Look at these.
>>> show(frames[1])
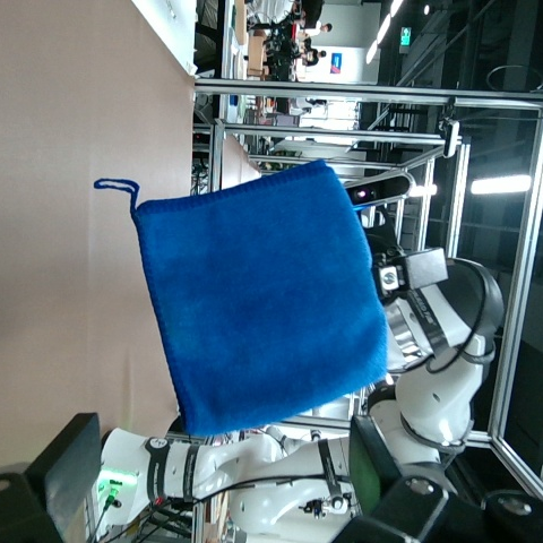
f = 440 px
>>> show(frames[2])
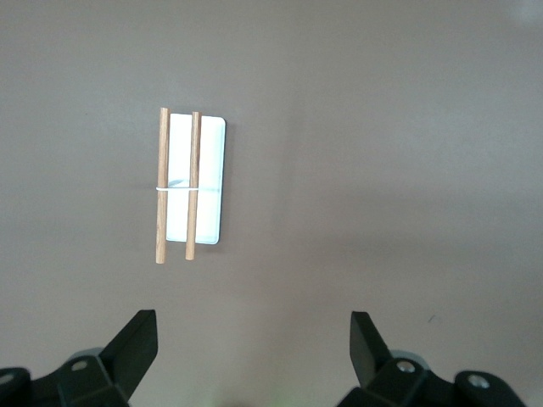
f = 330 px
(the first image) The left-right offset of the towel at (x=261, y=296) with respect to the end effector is 1.6 centimetres right.
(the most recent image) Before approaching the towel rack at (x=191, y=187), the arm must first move 12.4 centimetres left and 6.1 centimetres up.
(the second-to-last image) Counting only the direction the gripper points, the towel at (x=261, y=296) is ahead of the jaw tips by 13.3 centimetres.
